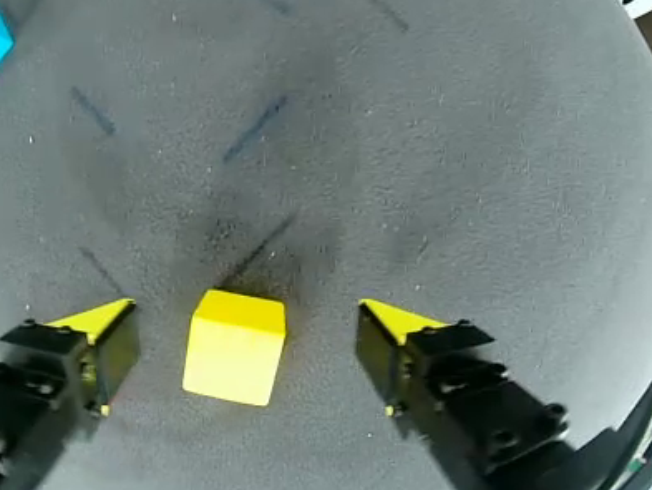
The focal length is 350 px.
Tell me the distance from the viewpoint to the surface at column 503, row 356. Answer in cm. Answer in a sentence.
The depth of the surface at column 503, row 356 is 16.1 centimetres.
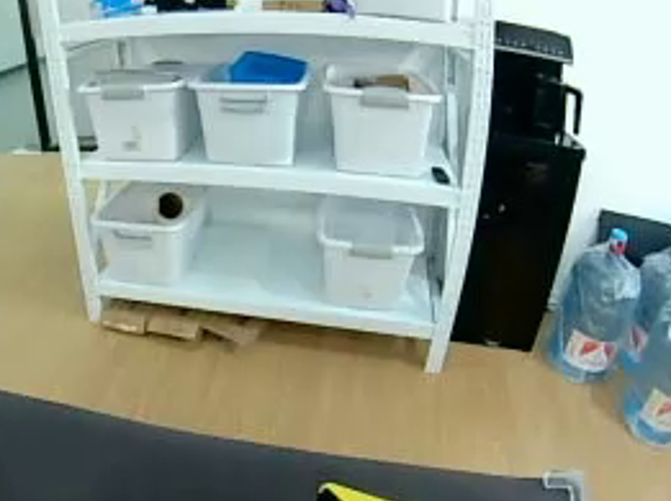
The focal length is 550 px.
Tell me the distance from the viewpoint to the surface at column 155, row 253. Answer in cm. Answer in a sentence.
The depth of the surface at column 155, row 253 is 156.7 centimetres.
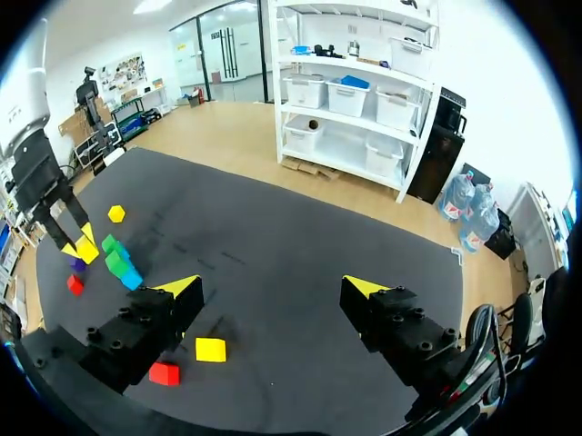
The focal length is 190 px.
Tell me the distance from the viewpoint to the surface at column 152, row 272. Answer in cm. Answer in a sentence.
The depth of the surface at column 152, row 272 is 27.1 centimetres.
